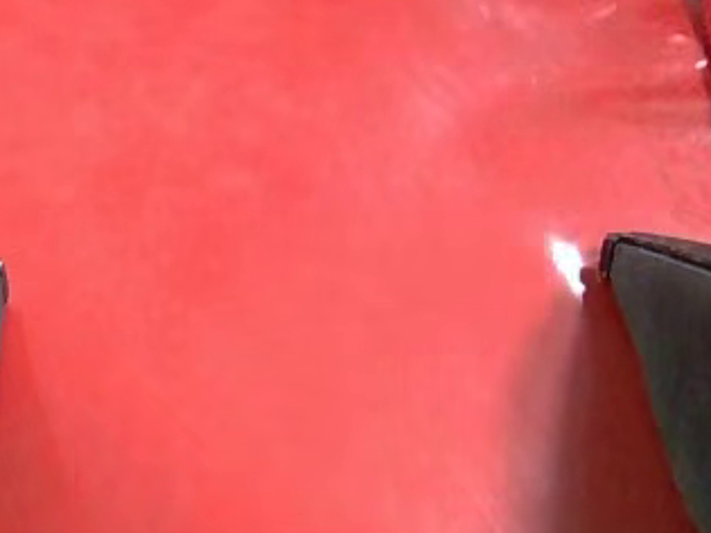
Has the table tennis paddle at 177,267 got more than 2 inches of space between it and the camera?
yep
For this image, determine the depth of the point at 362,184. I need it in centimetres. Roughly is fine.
approx. 12 centimetres
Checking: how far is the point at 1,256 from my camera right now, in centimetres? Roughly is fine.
approx. 11 centimetres
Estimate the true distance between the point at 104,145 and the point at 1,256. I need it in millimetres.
approx. 20 millimetres
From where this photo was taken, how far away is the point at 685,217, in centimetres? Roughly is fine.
approx. 12 centimetres
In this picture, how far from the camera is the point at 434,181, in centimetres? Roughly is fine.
approx. 12 centimetres
